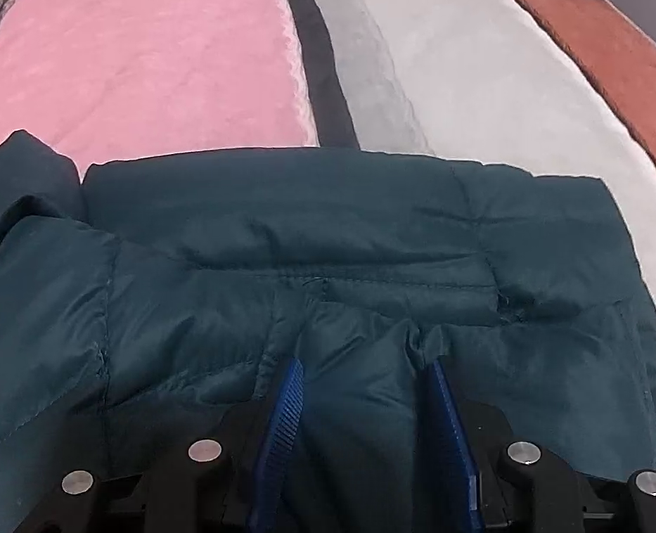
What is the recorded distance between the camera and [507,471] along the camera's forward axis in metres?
0.071

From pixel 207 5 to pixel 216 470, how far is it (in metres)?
0.410

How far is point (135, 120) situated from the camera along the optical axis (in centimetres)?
26.7

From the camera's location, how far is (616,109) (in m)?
0.374

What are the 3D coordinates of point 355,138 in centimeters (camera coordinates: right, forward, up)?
(1.8, 28.5, 8.7)

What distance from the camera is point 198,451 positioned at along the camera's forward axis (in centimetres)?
8.0

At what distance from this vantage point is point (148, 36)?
1.034 feet

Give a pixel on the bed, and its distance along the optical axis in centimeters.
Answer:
(197, 39), 32.0 centimeters

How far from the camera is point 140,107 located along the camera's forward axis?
27.3cm

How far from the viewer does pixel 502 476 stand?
0.071m

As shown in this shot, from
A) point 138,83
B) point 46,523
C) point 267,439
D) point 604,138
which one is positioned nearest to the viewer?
point 46,523

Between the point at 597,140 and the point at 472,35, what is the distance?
0.557ft

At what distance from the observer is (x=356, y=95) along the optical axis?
1.011ft

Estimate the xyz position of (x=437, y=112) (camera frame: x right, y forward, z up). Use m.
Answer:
(0.083, 0.313, 0.119)

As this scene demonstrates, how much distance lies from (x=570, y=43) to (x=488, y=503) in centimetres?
56.3

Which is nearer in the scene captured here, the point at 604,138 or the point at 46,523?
the point at 46,523

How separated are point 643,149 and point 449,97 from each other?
225 mm

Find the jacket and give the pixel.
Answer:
(296, 257)

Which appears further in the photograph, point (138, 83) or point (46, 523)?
point (138, 83)
